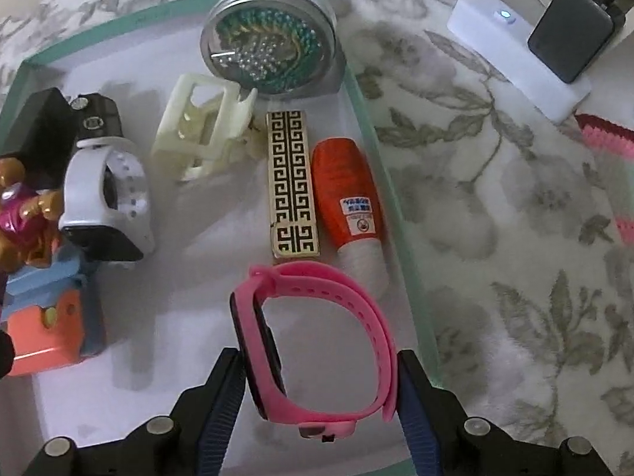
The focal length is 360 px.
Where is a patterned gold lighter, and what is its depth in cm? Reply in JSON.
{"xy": [293, 183], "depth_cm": 16.1}
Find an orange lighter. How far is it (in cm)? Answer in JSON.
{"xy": [349, 206], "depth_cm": 15.3}
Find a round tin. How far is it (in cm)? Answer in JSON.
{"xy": [270, 42], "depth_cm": 15.3}
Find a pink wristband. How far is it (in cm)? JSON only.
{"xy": [314, 353], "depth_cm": 15.5}
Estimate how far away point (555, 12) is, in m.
0.144
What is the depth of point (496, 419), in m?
0.148
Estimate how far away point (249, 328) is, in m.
0.111
